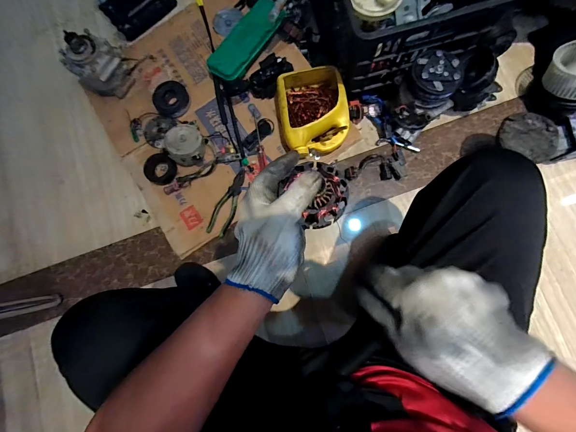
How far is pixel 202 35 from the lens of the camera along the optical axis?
0.95 m

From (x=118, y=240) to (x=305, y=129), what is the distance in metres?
0.63

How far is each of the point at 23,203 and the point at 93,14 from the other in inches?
29.37

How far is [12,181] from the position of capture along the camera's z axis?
96.4 centimetres

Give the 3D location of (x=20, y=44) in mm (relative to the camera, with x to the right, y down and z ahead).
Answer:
(-1038, -665, 1109)

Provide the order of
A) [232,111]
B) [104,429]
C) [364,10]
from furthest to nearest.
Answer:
[232,111] > [364,10] > [104,429]

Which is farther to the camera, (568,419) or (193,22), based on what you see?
(193,22)

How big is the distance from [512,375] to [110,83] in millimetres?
1117

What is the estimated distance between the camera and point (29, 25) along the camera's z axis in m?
1.10

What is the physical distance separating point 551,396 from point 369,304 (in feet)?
0.43

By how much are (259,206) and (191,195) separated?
619 millimetres

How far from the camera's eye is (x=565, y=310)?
71.5cm

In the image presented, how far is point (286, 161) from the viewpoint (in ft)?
1.07

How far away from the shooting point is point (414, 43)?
0.63 meters

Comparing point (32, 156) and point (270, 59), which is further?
point (32, 156)

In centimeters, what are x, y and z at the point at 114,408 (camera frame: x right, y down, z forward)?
(-14.8, 16.4, 24.4)

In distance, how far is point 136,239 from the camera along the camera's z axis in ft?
2.80

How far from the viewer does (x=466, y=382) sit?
19.9 centimetres

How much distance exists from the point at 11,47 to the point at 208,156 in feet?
3.17

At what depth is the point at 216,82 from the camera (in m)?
0.89

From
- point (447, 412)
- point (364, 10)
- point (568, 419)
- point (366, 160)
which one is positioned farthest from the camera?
point (366, 160)

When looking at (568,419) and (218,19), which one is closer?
(568,419)

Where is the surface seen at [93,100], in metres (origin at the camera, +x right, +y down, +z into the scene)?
(-0.650, -0.384, 0.953)
